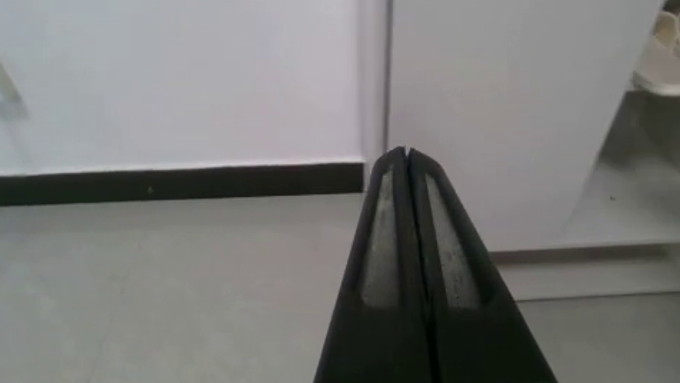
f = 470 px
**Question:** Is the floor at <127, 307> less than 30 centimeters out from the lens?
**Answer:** no

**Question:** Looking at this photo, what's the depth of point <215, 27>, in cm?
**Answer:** 58.7 centimeters

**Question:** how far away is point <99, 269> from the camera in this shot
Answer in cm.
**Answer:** 68.2 centimeters

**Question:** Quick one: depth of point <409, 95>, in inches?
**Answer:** 15.4 inches

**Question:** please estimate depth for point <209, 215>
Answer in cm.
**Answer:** 74.3 centimeters

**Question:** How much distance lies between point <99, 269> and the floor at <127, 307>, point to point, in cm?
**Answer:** 8.4 centimeters

